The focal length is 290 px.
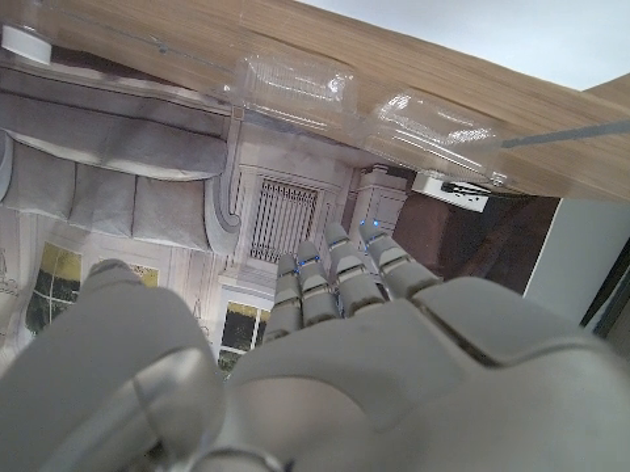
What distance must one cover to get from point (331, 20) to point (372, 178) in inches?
21.07

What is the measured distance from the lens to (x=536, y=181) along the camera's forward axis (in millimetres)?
490

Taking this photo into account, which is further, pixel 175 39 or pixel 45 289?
pixel 45 289

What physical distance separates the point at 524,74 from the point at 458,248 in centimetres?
63.1

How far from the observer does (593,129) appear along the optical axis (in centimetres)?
26.7

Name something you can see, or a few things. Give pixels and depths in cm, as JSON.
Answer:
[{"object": "paper", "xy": [596, 38], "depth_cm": 16.7}]

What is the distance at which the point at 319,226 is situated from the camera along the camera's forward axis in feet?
2.448

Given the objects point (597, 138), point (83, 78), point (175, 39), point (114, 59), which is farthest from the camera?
point (83, 78)

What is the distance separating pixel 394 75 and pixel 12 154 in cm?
91.6

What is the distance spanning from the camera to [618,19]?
0.151m

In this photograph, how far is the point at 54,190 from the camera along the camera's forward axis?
2.258 feet

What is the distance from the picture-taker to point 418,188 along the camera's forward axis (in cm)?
71.9

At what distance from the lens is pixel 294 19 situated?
0.748 feet

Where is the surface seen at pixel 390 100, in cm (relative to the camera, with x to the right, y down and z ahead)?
(7.7, -13.2, 32.8)

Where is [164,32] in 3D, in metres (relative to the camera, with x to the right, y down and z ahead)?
(-0.183, -0.227, 0.338)

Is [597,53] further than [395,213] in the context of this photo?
No

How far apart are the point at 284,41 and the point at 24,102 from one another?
781mm

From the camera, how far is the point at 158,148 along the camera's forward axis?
2.172ft
